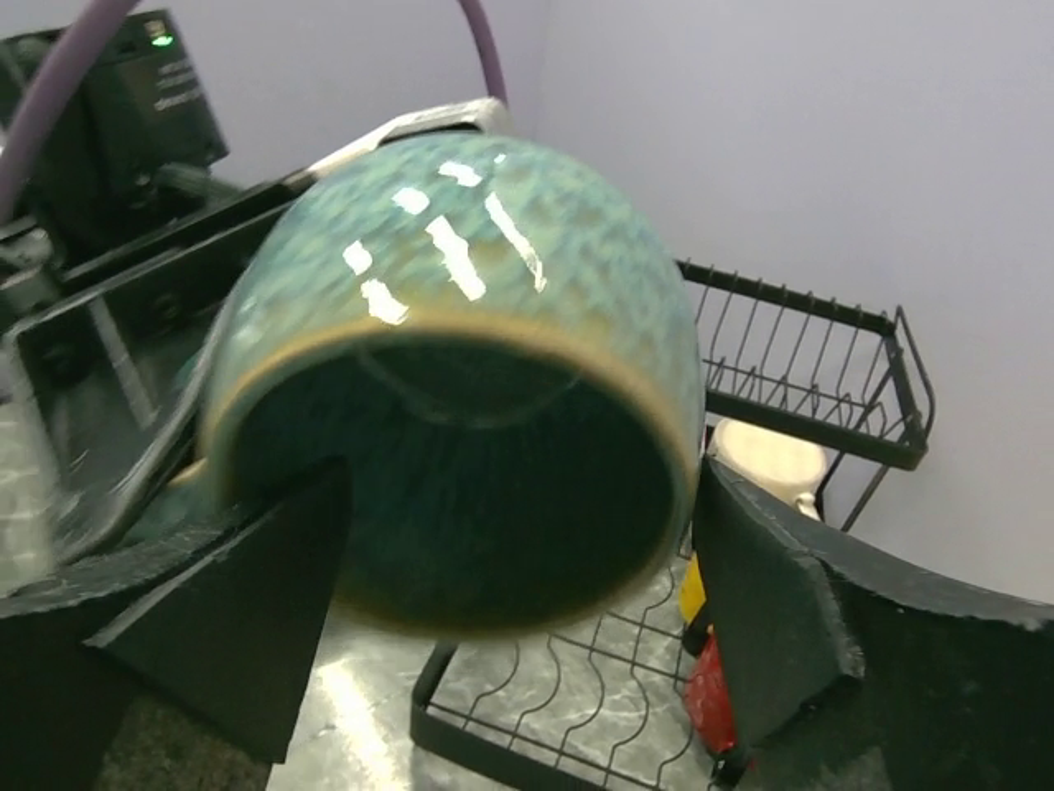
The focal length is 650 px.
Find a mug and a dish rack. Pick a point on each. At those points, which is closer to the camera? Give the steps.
Mug: at (463, 322), depth ≈ 9.5 cm
Dish rack: at (583, 712), depth ≈ 50.7 cm
Compare the depths: 9.5 < 50.7
Closer to the camera: mug
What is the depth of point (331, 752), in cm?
46.1
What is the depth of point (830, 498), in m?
0.69
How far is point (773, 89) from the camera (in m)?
0.63
